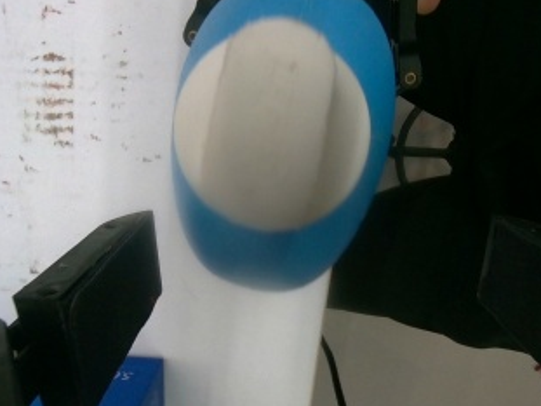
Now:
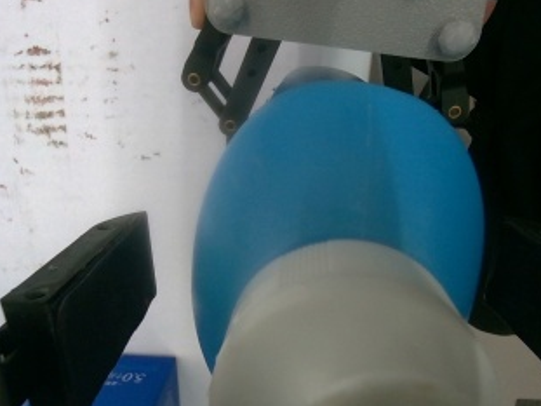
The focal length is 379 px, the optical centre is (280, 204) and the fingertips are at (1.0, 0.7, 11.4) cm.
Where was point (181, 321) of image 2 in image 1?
[171, 323]
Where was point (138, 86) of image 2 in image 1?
[144, 93]
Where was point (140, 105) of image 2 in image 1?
[145, 110]
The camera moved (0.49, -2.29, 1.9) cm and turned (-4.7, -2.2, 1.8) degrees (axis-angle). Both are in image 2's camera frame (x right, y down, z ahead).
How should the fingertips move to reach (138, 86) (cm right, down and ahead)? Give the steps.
In image 1: (144, 93)
Lens distortion: small
Without the rotation = (144, 93) rotated by (4.7, 2.2, -1.8) degrees = (153, 64)
Shift in y = 64 − 86 = -22 px
Pixels from centre = 64 − 204 = -140 px
Depth = (focal length × move down − pixels from centre × move ahead) / shift = (379 × (-2.29) − (-140) × 1.9) / (-22) = (-867.91 − (-266)) / (-22) = -601.91 / (-22) = 27.4 cm
Right of the camera = (x − centre x) × depth / focal length = (138 − 280) × 27.4 / 379 = -10.3 cm
Down from the camera = (y − centre y) × depth / focal length = (86 − 204) × 27.4 / 379 = -8.5 cm
Offset = (right, down, depth) − fingertips = (-10.3, -8.5, 27.4) − (1.0, 0.7, 11.4) = (-11.3, -9.2, 16.0) cm
Would closing now pinch that exact spot? no
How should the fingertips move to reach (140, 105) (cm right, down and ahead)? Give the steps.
In image 1: (145, 110)
Lens distortion: small
Without the rotation = (145, 110) rotated by (4.7, 2.2, -1.8) degrees = (155, 82)
Shift in y = 82 − 105 = -23 px
Pixels from centre = 82 − 204 = -122 px
Depth = (focal length × move down − pixels from centre × move ahead) / shift = (379 × (-2.29) − (-122) × 1.9) / (-23) = (-867.91 − (-231.8)) / (-23) = -636.11 / (-23) = 27.7 cm
Right of the camera = (x − centre x) × depth / focal length = (140 − 280) × 27.7 / 379 = -10.2 cm
Down from the camera = (y − centre y) × depth / focal length = (105 − 204) × 27.7 / 379 = -7.2 cm
Offset = (right, down, depth) − fingertips = (-10.2, -7.2, 27.7) − (1.0, 0.7, 11.4) = (-11.2, -7.9, 16.3) cm
Would closing now pinch that exact spot? no
